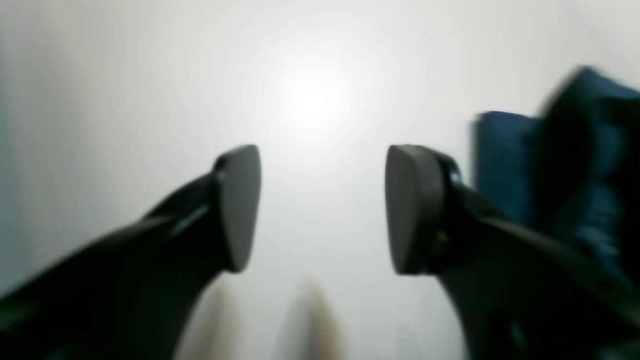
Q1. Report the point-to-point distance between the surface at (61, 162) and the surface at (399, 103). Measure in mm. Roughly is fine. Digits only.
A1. 233

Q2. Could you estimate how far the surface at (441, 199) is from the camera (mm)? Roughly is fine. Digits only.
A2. 81

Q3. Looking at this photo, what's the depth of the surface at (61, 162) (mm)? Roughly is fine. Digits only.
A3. 195

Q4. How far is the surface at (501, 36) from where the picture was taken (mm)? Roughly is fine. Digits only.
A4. 258

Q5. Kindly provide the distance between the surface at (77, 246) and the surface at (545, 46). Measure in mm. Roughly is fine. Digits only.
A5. 387

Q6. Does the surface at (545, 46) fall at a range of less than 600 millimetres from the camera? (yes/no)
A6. Yes.

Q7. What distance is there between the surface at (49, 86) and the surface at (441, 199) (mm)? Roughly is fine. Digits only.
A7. 256

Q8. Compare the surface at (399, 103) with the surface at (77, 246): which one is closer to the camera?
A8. surface at (77, 246)

